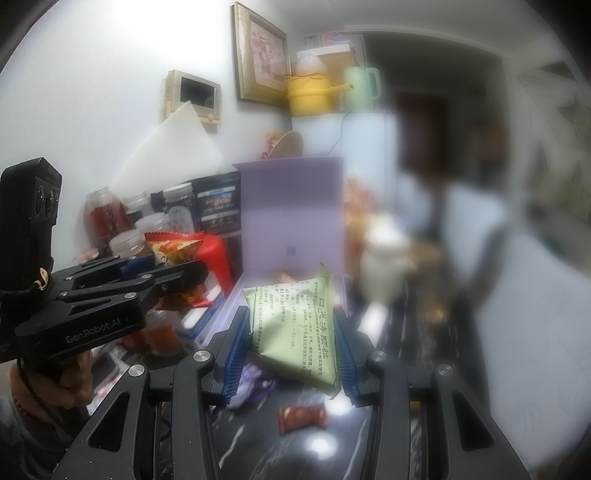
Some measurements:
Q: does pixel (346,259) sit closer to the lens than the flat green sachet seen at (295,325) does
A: no
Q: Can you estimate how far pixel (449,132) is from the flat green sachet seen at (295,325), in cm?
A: 405.4
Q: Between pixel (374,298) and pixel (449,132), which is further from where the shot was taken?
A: pixel (449,132)
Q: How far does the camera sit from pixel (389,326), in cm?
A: 39.4
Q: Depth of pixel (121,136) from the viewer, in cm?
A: 37.2
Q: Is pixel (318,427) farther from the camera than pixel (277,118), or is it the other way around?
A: pixel (277,118)
